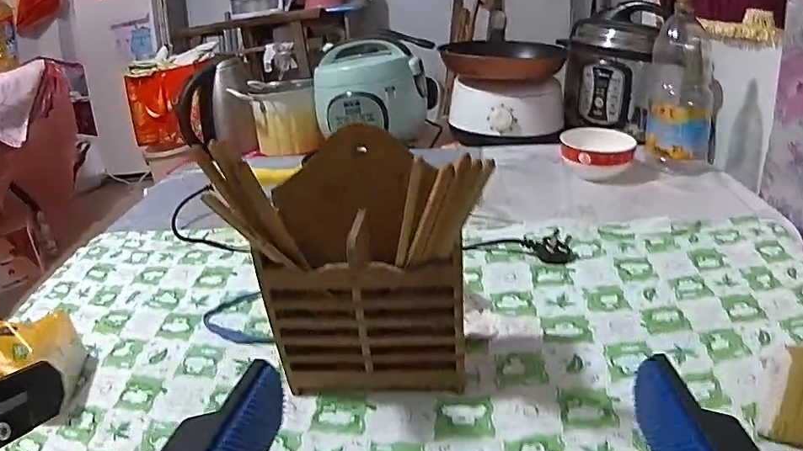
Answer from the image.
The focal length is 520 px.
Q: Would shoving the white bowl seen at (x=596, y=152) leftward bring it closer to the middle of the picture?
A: Yes
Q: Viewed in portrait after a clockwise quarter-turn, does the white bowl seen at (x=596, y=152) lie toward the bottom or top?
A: Bottom
